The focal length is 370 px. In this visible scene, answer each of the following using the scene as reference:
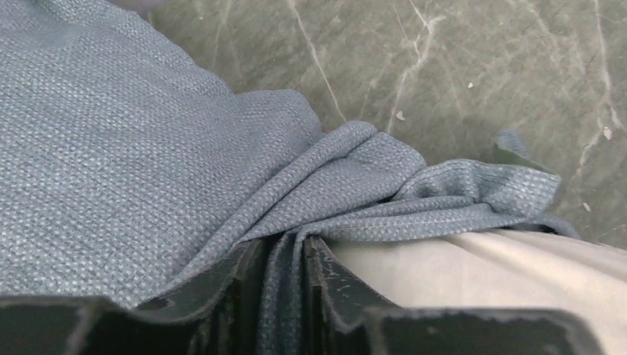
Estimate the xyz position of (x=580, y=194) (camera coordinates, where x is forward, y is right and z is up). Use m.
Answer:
(0.350, 0.246, -0.016)

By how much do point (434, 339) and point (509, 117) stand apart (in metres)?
0.385

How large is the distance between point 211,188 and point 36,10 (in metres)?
0.157

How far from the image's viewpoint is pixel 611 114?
0.367 meters

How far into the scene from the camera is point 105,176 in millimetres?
134

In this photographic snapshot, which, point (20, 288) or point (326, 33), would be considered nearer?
point (20, 288)

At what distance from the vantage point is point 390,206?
0.155m

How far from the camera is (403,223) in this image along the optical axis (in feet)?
0.477

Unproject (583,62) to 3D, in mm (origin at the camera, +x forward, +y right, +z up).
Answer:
(378, 265, 113)

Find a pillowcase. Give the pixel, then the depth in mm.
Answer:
(62, 154), 137 mm

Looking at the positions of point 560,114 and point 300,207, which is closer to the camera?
point 300,207

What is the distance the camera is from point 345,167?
16.7 centimetres

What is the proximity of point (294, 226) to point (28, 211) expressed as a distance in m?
0.093

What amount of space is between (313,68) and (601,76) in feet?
0.919

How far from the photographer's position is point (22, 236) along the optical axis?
4.69 inches

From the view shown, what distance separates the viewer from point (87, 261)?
11.7cm

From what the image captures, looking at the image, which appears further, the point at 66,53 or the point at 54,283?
the point at 66,53

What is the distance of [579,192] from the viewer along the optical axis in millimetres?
351
